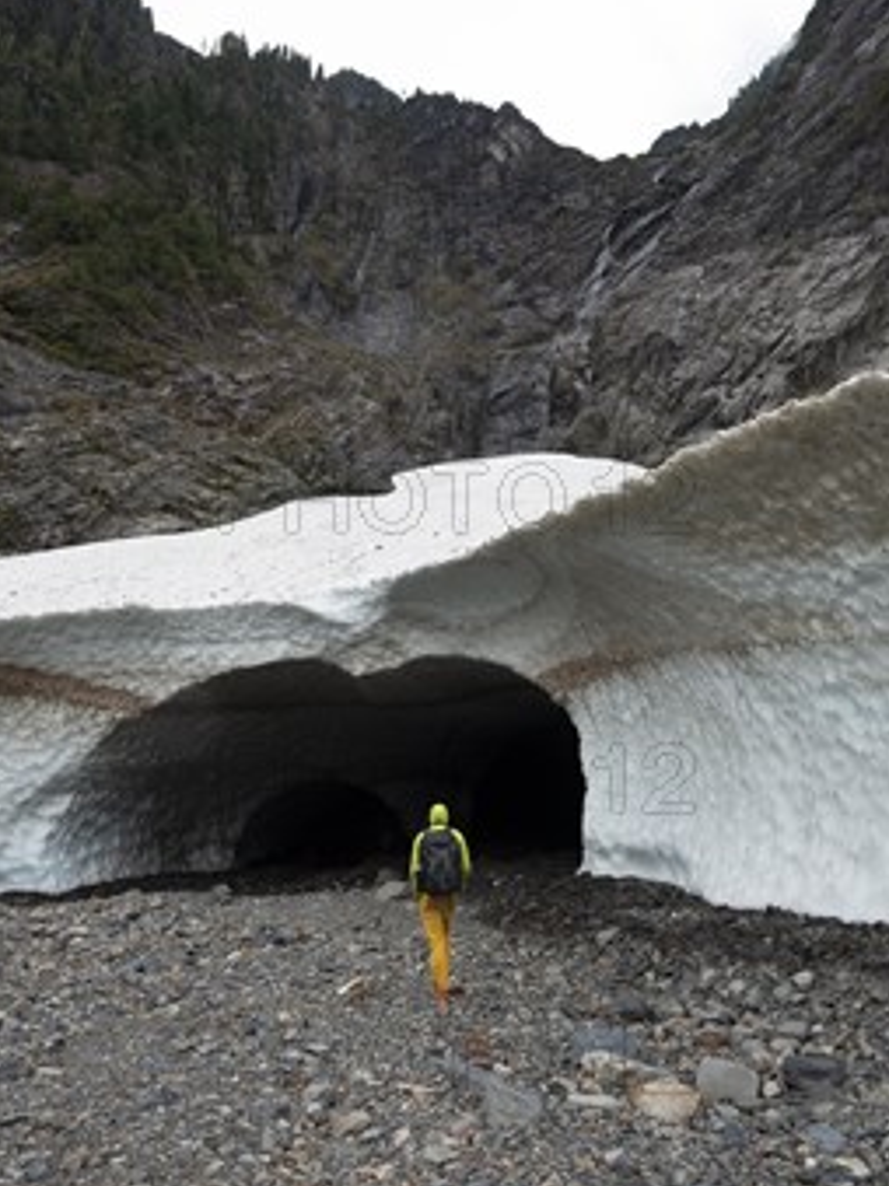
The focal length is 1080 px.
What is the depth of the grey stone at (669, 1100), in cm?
342.5
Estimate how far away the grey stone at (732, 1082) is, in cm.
349.6
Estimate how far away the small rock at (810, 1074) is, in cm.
348.8
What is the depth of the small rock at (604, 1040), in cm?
390.8
